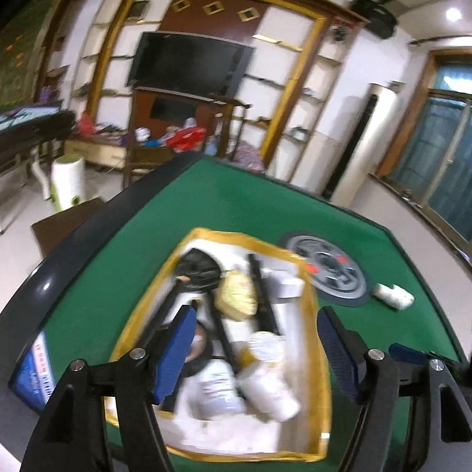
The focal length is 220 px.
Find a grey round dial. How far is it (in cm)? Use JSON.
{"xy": [327, 269], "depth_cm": 44.4}
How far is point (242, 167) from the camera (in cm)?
78.7
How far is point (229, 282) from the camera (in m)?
0.273
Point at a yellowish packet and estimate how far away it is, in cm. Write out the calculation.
Pixel: (236, 295)
Endpoints: (218, 286), (257, 305)
Apparent span = √((257 − 218)² + (305 − 286)²) = 43 px
Actual span ≈ 5.5 cm
Depth = focal length × actual span ÷ apparent span = 220 × 5.5 ÷ 43 = 28.1 cm
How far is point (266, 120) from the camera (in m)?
2.013
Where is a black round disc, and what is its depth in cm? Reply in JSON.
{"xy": [197, 268], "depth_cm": 27.8}
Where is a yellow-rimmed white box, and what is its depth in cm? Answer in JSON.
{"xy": [307, 290], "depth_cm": 30.4}
